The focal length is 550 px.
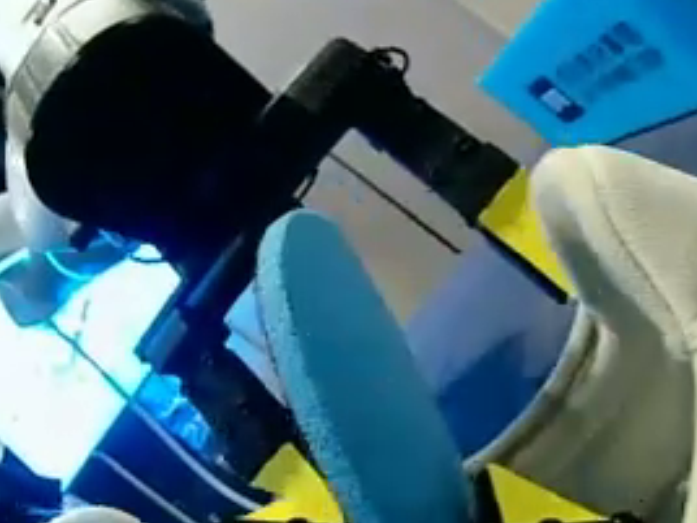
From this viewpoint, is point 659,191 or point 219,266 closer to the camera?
point 659,191

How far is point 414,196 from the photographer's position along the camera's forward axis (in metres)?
1.834

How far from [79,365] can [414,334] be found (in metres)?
1.357

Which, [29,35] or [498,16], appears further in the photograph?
[498,16]

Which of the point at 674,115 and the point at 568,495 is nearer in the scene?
the point at 568,495

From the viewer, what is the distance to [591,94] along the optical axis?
431 millimetres

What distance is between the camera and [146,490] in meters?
1.668

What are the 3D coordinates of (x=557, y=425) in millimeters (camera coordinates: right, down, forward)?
(47, 38, 115)

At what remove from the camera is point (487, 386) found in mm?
390

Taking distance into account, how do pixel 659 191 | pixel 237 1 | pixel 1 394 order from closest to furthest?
pixel 659 191 → pixel 1 394 → pixel 237 1

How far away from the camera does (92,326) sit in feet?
5.541

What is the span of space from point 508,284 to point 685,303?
0.441 metres

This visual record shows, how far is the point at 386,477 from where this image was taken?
8.7 centimetres

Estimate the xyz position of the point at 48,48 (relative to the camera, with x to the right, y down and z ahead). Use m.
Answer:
(-0.082, -0.056, 0.123)

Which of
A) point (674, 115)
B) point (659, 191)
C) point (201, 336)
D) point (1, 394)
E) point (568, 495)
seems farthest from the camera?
point (1, 394)

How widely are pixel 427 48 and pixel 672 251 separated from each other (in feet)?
5.809

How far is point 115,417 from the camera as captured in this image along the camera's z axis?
1.635m

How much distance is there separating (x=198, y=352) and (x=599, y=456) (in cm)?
12.9

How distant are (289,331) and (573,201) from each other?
0.181 feet

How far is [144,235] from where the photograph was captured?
172 mm

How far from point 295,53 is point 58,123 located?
5.880ft

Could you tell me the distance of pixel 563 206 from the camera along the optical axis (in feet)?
0.318

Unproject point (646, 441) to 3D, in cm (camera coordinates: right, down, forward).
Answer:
(6.9, 4.3, 11.0)
